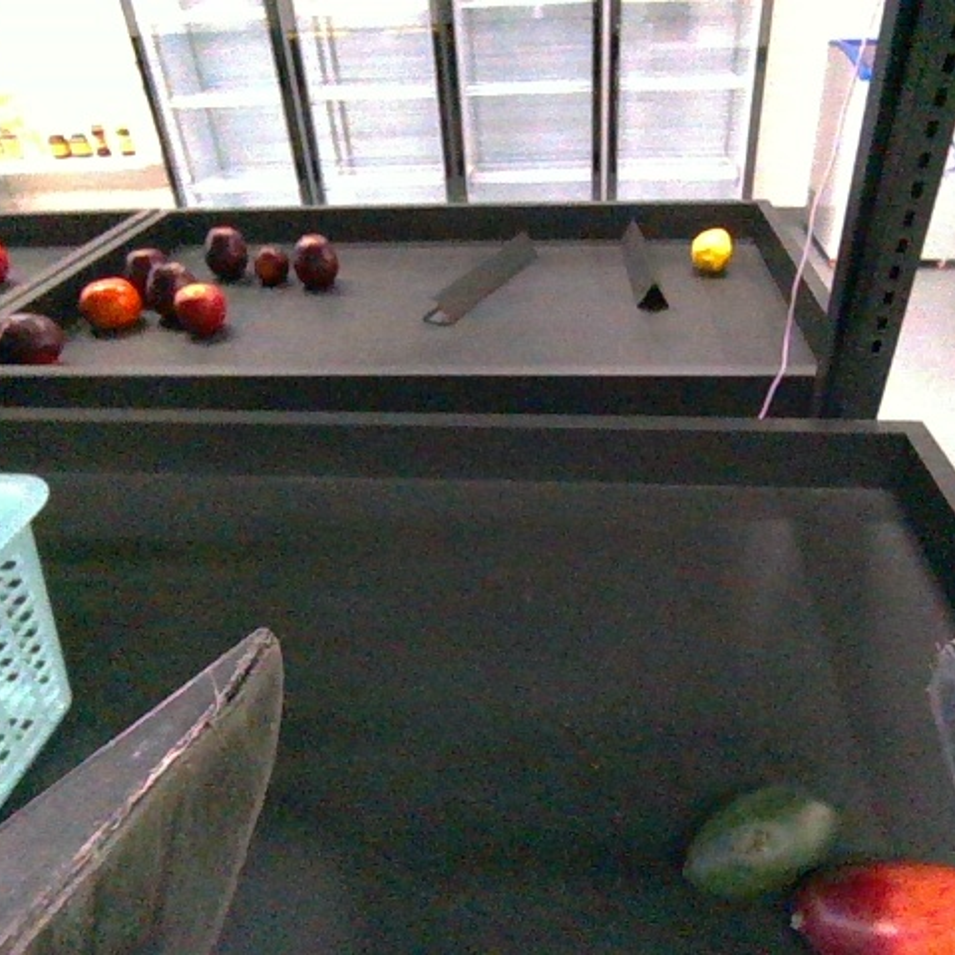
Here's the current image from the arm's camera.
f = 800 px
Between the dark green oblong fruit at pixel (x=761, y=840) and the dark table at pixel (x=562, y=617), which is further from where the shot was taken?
dark table
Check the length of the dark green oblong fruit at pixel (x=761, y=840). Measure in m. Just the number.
0.090
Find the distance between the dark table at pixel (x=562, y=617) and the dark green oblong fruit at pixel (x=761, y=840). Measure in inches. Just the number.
10.5
